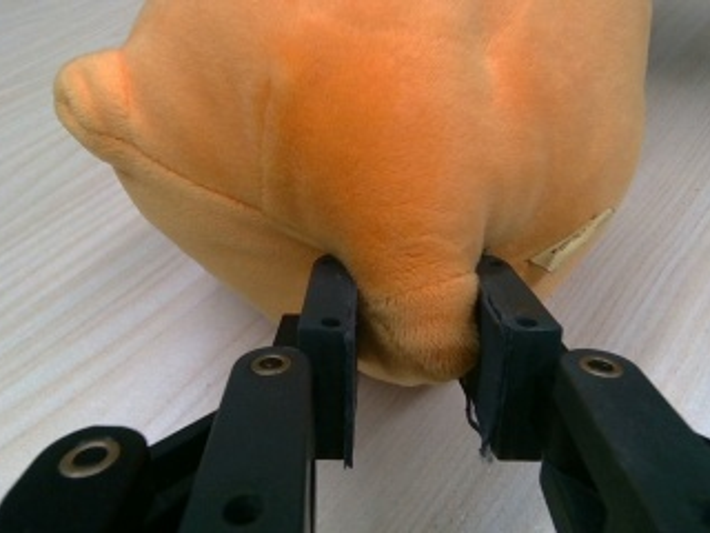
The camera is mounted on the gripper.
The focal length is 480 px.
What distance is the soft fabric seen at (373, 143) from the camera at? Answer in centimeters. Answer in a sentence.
Seen from the camera, the soft fabric seen at (373, 143) lies at a depth of 7.8 cm.

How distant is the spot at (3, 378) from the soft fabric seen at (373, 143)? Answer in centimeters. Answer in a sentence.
From the soft fabric seen at (373, 143) to the spot at (3, 378) it is 14.3 cm.

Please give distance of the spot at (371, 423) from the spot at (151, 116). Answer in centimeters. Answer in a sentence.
The 3D distance between the spot at (371, 423) and the spot at (151, 116) comes to 9.6 cm.

